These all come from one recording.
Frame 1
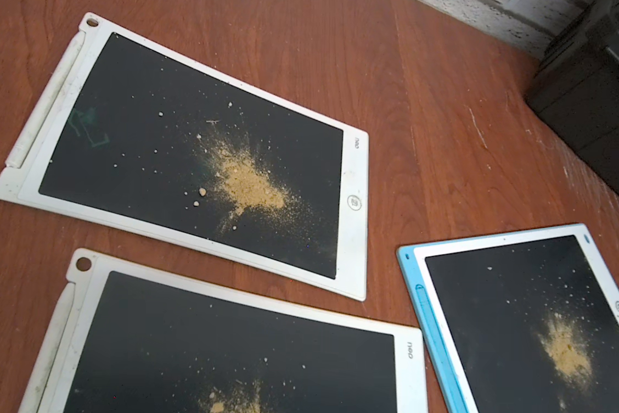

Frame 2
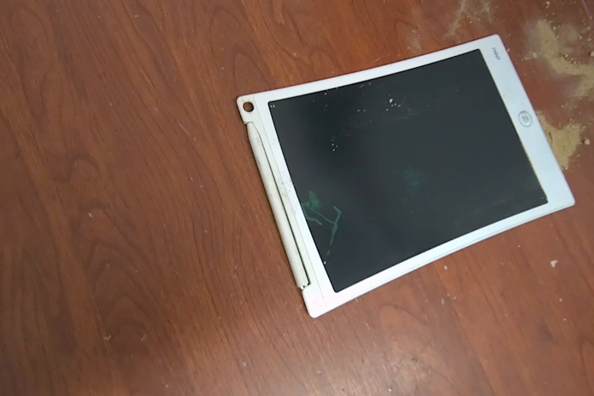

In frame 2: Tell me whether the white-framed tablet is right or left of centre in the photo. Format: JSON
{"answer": "right"}
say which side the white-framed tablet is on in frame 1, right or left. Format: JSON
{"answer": "left"}
